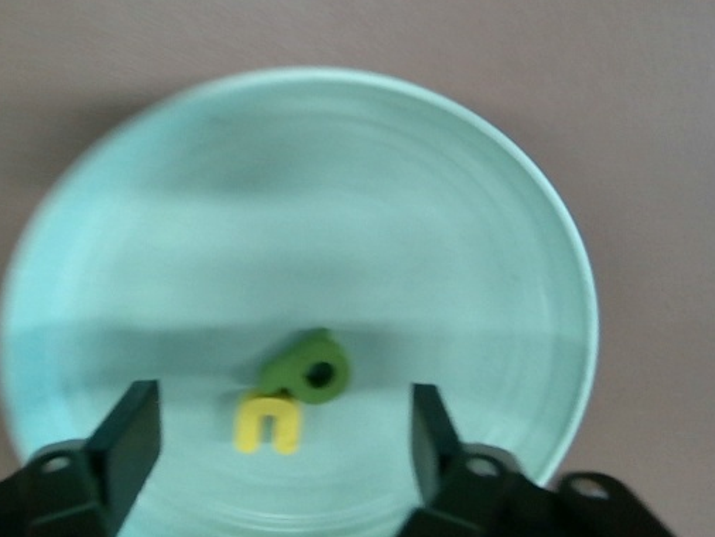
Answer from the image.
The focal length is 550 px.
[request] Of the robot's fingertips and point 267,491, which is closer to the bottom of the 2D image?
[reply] point 267,491
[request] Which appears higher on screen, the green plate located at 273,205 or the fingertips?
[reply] the green plate located at 273,205
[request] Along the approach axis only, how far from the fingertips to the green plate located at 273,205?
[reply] 3.3 cm
